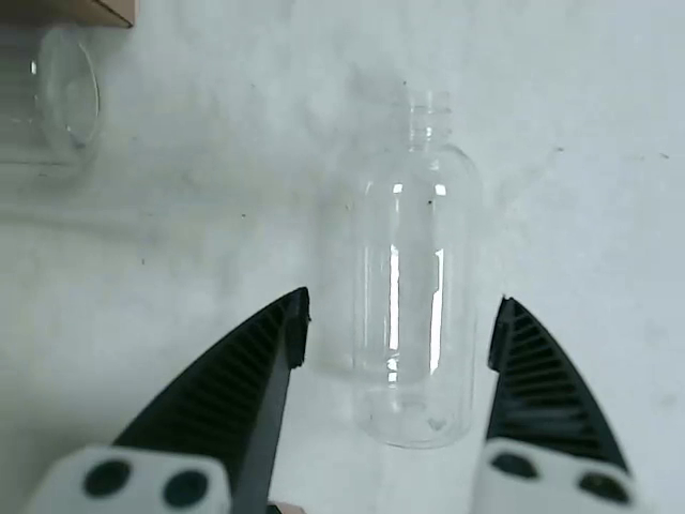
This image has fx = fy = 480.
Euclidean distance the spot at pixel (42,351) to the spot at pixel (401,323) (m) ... 0.137
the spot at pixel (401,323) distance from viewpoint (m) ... 0.190
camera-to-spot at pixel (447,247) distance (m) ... 0.185
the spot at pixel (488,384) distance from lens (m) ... 0.199
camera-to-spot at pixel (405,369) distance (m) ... 0.194
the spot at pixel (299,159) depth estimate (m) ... 0.175
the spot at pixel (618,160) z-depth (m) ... 0.184
